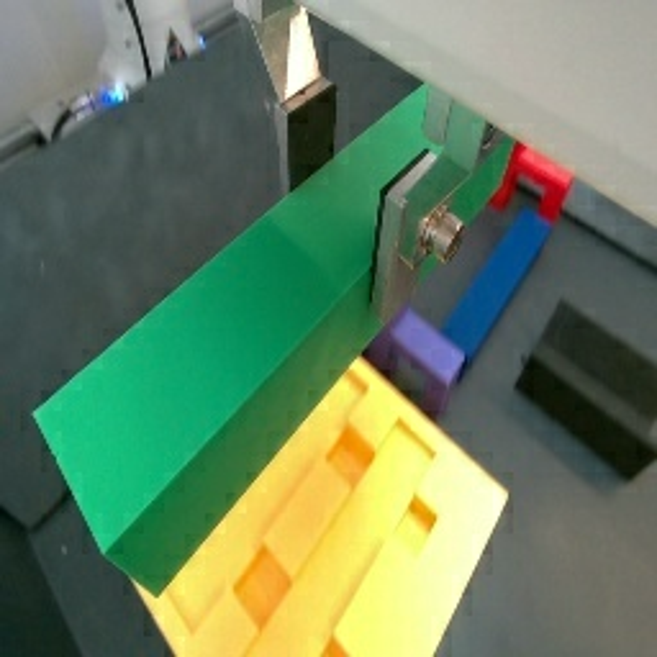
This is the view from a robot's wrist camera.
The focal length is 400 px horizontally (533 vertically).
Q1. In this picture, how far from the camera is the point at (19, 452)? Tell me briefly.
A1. About 35.4 cm from the camera.

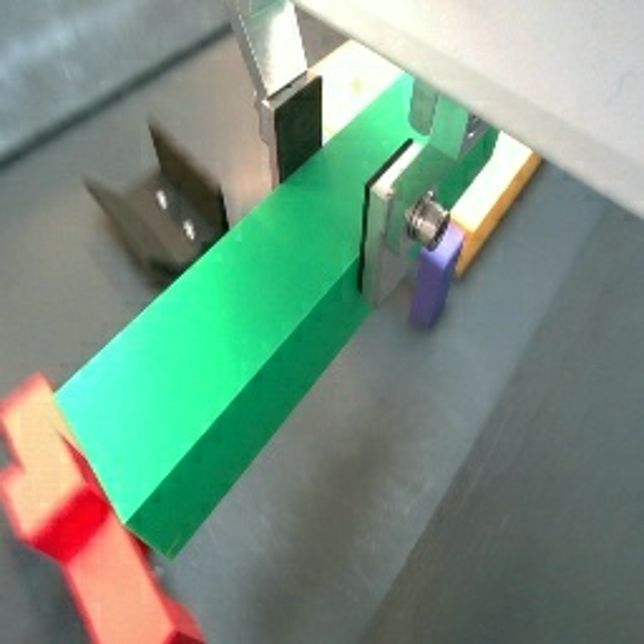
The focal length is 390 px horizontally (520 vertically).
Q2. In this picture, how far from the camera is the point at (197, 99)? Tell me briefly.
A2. About 52.0 cm from the camera.

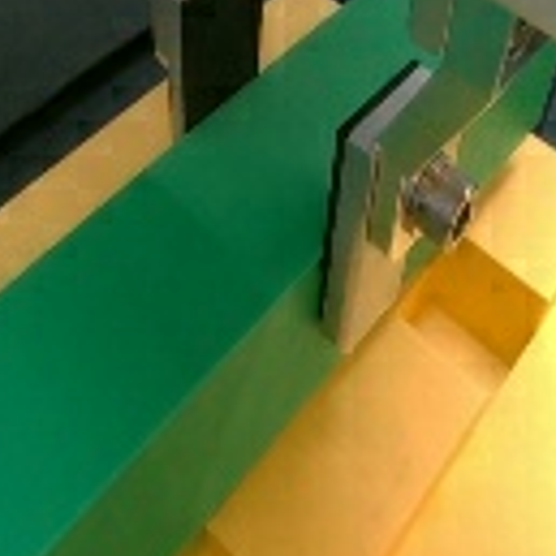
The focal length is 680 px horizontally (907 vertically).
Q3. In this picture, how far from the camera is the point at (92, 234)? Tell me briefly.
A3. About 12.4 cm from the camera.

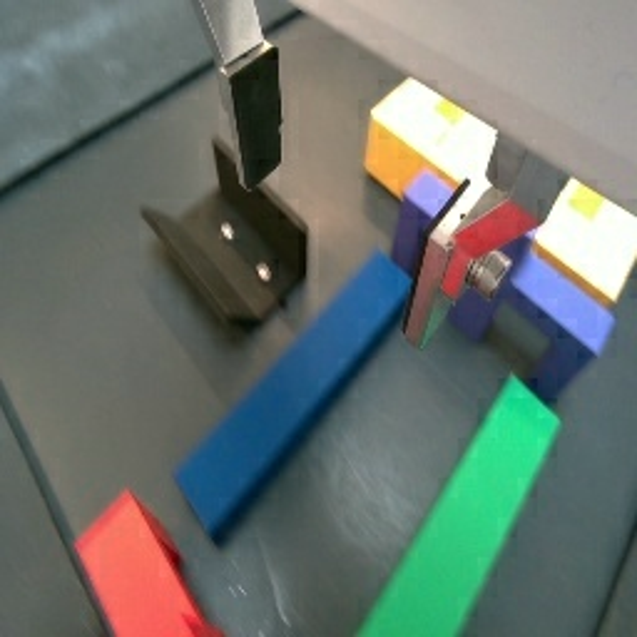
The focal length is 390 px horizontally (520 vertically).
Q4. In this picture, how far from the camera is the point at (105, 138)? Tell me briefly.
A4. About 42.6 cm from the camera.

